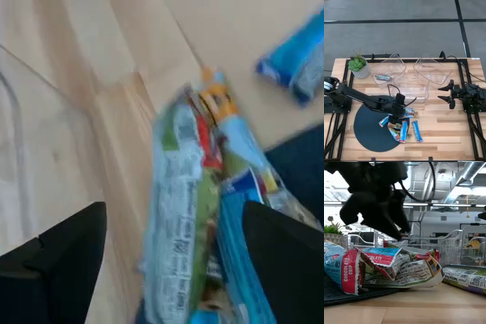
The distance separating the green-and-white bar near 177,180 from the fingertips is 37 mm.
